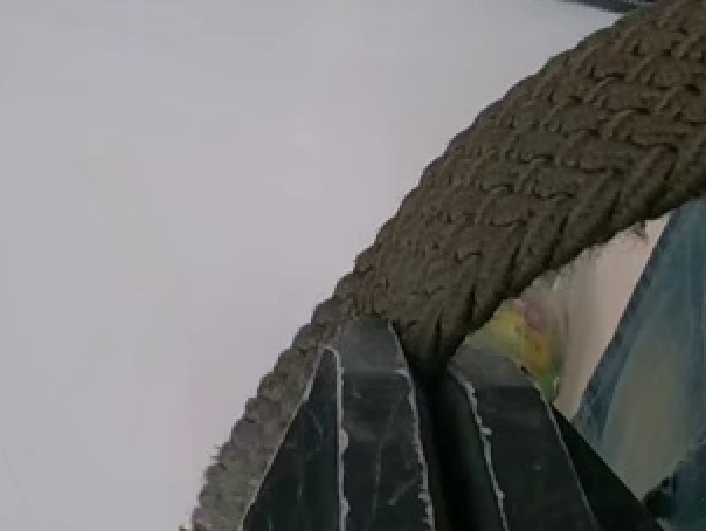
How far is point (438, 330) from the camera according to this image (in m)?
0.087

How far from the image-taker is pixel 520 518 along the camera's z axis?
0.065 metres

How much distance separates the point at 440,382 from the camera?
0.285 ft

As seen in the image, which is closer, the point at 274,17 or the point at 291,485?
the point at 291,485

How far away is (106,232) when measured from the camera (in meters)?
1.048

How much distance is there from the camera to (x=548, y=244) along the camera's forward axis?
8.1 cm

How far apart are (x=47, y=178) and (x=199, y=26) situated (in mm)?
250

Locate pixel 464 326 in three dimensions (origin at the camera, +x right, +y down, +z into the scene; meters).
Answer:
(0.010, 0.006, 0.086)

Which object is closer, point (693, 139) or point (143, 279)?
point (693, 139)

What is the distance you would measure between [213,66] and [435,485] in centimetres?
92.4

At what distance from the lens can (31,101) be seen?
3.177ft

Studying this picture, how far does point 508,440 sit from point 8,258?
108.0 centimetres

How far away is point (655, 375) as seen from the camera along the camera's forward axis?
16.28 inches

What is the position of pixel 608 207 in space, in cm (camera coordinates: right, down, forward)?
(2.2, -0.5, 7.9)

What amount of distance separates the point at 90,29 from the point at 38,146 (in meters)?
0.151

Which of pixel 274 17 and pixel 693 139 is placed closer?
pixel 693 139

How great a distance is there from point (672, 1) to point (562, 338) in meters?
0.616

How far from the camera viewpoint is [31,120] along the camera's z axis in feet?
3.215

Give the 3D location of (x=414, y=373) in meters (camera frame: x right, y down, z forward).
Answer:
(0.006, 0.010, 0.089)

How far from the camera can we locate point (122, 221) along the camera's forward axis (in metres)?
1.040
